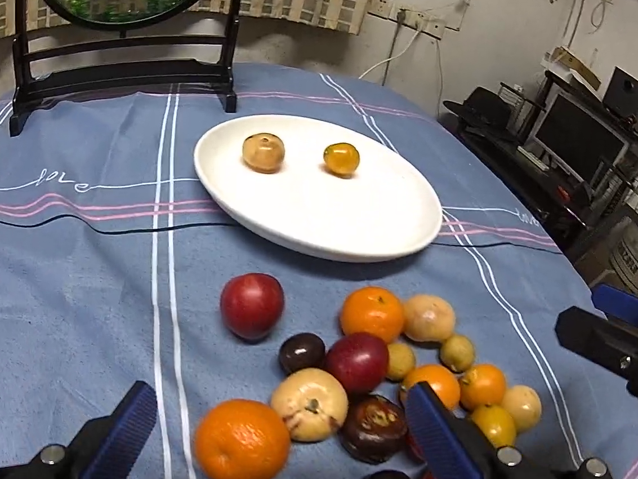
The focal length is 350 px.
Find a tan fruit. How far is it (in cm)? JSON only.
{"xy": [263, 152], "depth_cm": 33.0}
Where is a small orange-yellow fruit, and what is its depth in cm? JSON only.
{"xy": [340, 158], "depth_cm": 35.7}
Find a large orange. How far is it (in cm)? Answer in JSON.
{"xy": [242, 443], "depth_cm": 14.3}
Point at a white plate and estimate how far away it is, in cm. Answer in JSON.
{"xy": [337, 225], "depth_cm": 31.4}
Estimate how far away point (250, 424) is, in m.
0.148
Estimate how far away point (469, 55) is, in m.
1.047
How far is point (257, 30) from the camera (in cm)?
91.7
